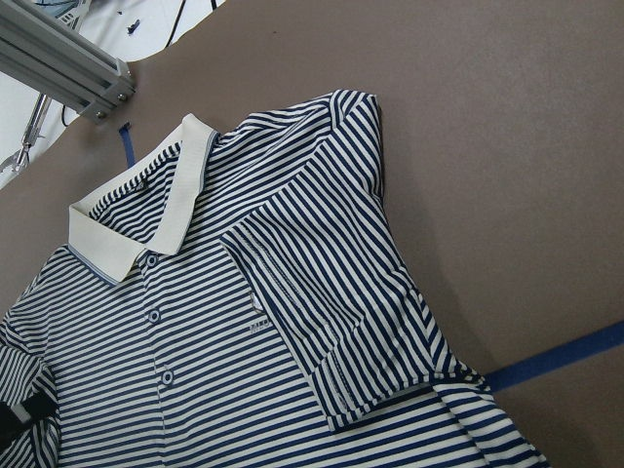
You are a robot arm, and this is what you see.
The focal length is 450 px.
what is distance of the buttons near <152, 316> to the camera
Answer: ~367 mm
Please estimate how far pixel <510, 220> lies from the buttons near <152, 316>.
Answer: ~277 mm
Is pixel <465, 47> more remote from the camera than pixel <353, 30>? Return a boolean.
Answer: false
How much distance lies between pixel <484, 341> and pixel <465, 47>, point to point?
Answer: ~194 mm
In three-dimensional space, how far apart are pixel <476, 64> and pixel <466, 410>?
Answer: ~214 mm
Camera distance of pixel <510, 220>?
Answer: ~261 mm
